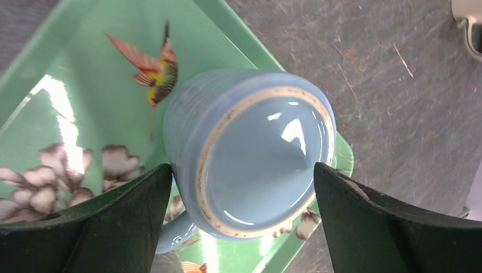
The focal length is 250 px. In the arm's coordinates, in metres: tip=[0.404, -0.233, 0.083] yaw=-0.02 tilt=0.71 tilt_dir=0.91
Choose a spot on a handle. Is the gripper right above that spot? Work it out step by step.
Handle: pixel (466, 23)
Going straight down, the gripper lands at: (241, 168)
Offset right in the picture: about 0.343 m
Offset up in the picture: about 0.102 m
Picture right, in the arm's axes = (cos(yaw), sin(yaw)) = (cos(-0.02), sin(-0.02)) = (1.000, -0.020)
Picture up, in the arm's axes = (-sin(yaw), cos(yaw)) = (0.020, 1.000)
Move = offset right * picture right + offset up * picture up = 0.343 * (1.000, -0.020) + 0.102 * (0.020, 1.000) = (0.345, 0.095) m
New position = tip + move = (0.404, -0.233) + (0.345, 0.095) = (0.749, -0.138) m
Length of the move = sqrt(0.345^2 + 0.095^2) = 0.358 m
Lined up (within 0.02 m)? 0.358 >= 0.02, so no
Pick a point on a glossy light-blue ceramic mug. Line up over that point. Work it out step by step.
Glossy light-blue ceramic mug: pixel (248, 125)
Going straight down, the gripper lands at: (241, 168)
Offset right in the picture: about -0.007 m, ignoring height (the point only appears right of the landing spot because of the viewpoint)
Offset up in the picture: about 0.034 m
Picture right, in the arm's axes = (cos(yaw), sin(yaw)) = (cos(-0.02), sin(-0.02)) = (1.000, -0.020)
Picture up, in the arm's axes = (-sin(yaw), cos(yaw)) = (0.020, 1.000)
Move = offset right * picture right + offset up * picture up = -0.007 * (1.000, -0.020) + 0.034 * (0.020, 1.000) = (-0.006, 0.034) m
New position = tip + move = (0.404, -0.233) + (-0.006, 0.034) = (0.398, -0.199) m
Length of the move = sqrt((-0.006)^2 + 0.034^2) = 0.035 m
Lined up before moving (within 0.02 m)? 0.035 >= 0.02, so no
